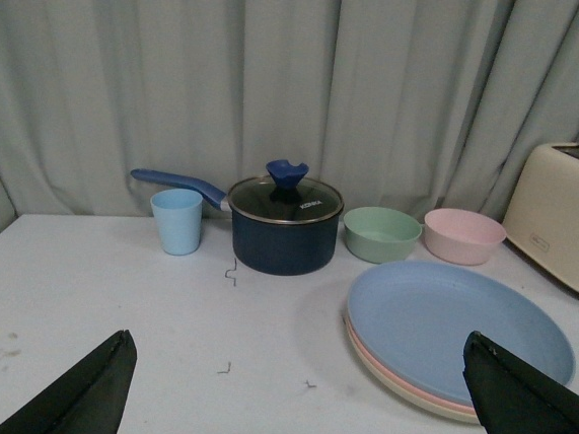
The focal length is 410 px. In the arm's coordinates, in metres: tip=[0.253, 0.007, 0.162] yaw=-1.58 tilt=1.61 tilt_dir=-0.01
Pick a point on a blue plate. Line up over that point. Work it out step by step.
Blue plate: at (415, 311)
Spot straight below the gripper: below the image
Offset right in the image ≈ 0.195 m
Offset up in the image ≈ 0.321 m
Image right, in the arm's axes = (cos(yaw), sin(yaw)) = (cos(-1.58), sin(-1.58)) = (-0.009, -1.000)
Image up, in the arm's axes = (-sin(yaw), cos(yaw)) = (1.000, -0.009)
Move = offset right * image right + offset up * image up = 0.195 * (-0.009, -1.000) + 0.321 * (1.000, -0.009) = (0.319, -0.198) m
Target = tip + move = (0.253, 0.007) + (0.319, -0.198) = (0.572, -0.191) m
Length of the move = sqrt(0.319^2 + (-0.198)^2) = 0.375 m
Lined up to begin with (within 0.02 m)? 0.375 >= 0.02, so no
